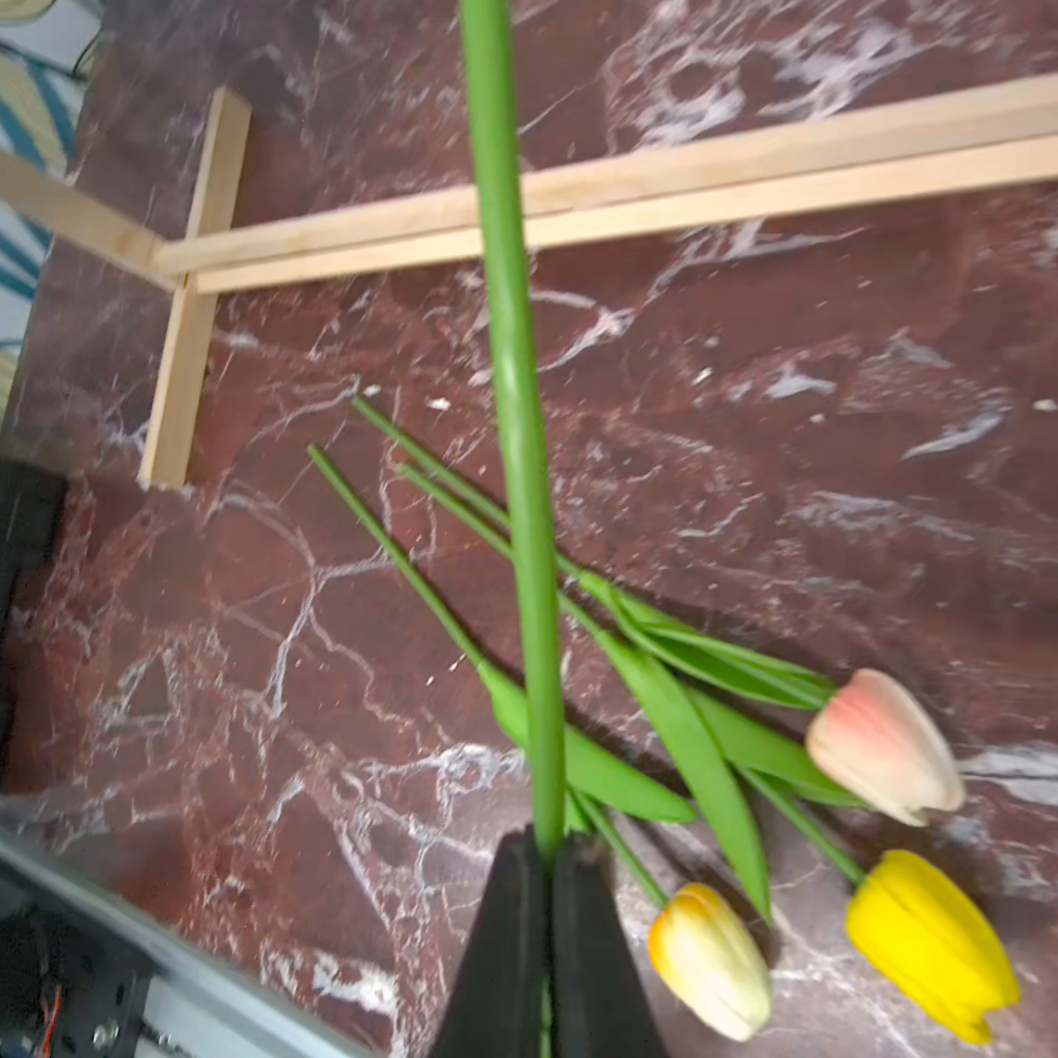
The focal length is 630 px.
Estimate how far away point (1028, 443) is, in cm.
22.6
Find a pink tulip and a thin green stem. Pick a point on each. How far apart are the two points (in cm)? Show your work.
Pink tulip: pixel (880, 750), depth ~ 20.5 cm
Thin green stem: pixel (762, 784), depth ~ 23.7 cm
Offset across the image ~ 3.6 cm
Depth offset = 23.7 - 20.5 = 3.2 cm
Distance = sqrt(offset across the image**2 + depth offset**2) = sqrt(3.6**2 + 3.2**2) = 4.8 cm
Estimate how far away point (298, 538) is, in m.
0.375
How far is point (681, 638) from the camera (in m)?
0.254
